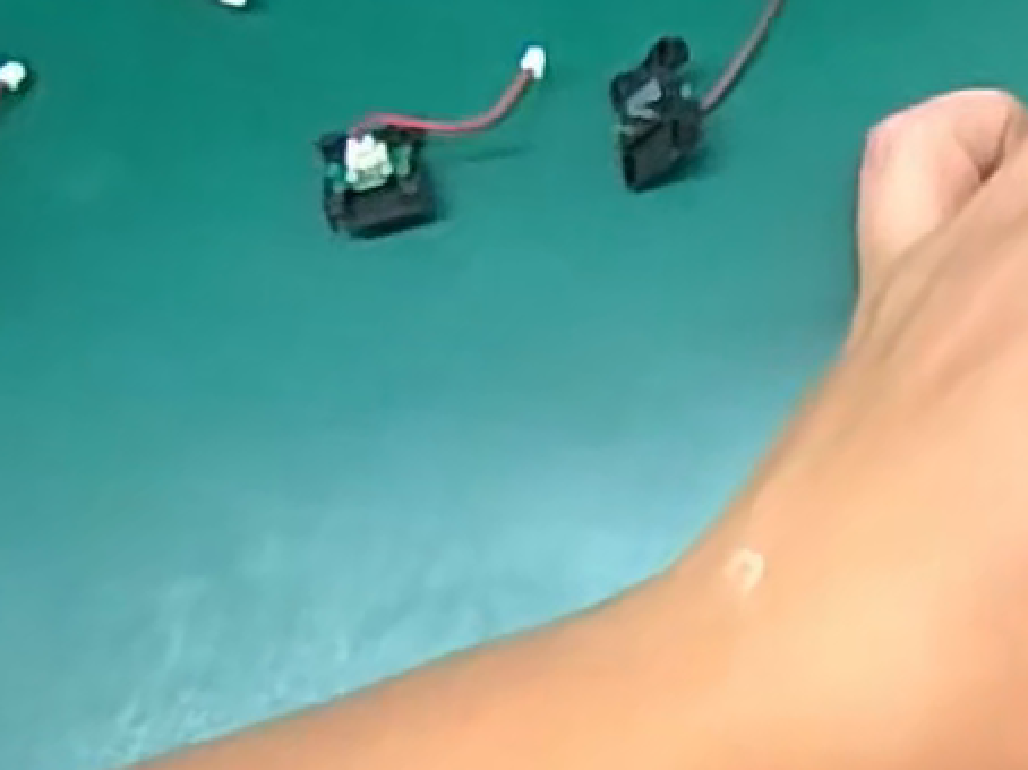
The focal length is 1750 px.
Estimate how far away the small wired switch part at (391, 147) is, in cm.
34.6
